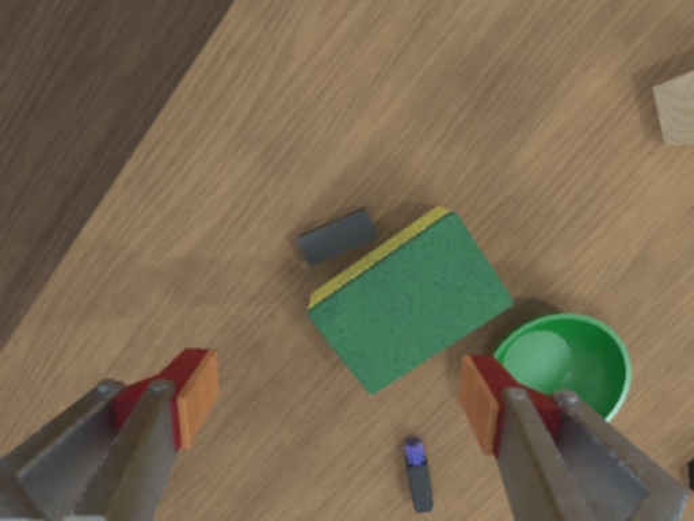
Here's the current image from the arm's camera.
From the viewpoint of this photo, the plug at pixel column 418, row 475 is 27.8 centimetres away.
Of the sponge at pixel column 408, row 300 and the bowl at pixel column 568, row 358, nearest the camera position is the sponge.
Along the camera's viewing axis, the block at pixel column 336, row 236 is 23.9 centimetres out.
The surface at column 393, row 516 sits 30.1 centimetres from the camera.
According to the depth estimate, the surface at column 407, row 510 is 30.0 centimetres from the camera.
